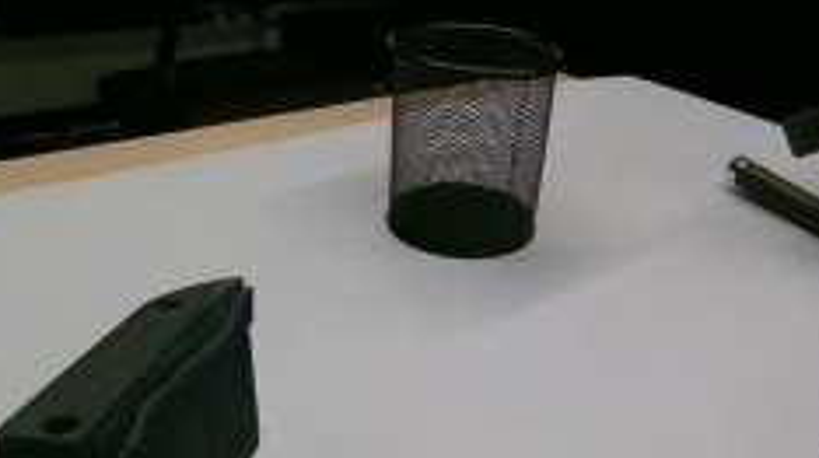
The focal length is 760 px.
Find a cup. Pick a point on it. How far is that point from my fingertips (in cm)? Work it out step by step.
Where the fingertips would meet: pixel (564, 335), depth ≈ 11.2 cm
Cup: pixel (474, 71), depth ≈ 34.1 cm
Forward = object depth − fingertip depth = 34.1 − 11.2 = 22.9 cm
Right of the fingertips ≈ -2.0 cm
Down from the fingertips ≈ -11.5 cm
Total distance = √(forward² + right² + down²) = √(22.9² + (-2.0)² + (-11.5)²) = 25.7 cm
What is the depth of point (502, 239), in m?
0.398
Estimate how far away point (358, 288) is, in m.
0.361
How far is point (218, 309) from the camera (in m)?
0.093
